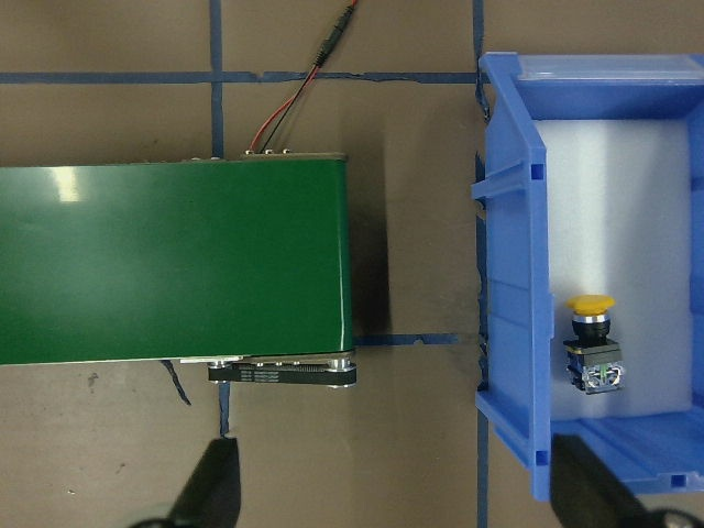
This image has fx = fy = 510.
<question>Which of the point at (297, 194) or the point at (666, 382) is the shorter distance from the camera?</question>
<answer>the point at (297, 194)</answer>
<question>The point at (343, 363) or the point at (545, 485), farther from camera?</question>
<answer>the point at (343, 363)</answer>
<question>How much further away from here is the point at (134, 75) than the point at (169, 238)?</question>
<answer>6 cm</answer>
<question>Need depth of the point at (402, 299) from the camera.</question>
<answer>47 cm</answer>
